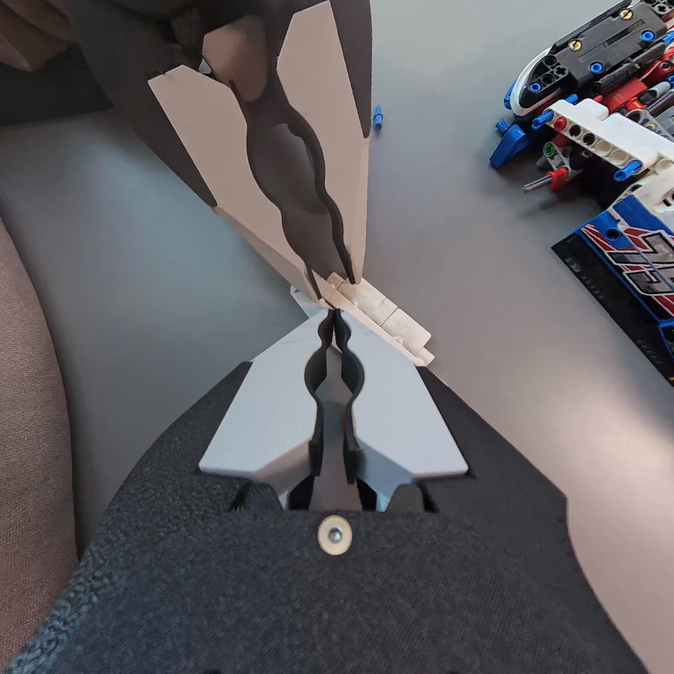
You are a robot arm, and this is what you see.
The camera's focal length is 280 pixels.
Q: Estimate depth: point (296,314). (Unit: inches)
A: About 6in
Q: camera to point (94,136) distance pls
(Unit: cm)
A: About 19cm
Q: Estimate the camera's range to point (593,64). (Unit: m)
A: About 0.14m
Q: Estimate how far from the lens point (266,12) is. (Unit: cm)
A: About 9cm
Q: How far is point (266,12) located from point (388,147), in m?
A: About 0.10m
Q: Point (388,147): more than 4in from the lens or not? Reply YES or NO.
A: YES
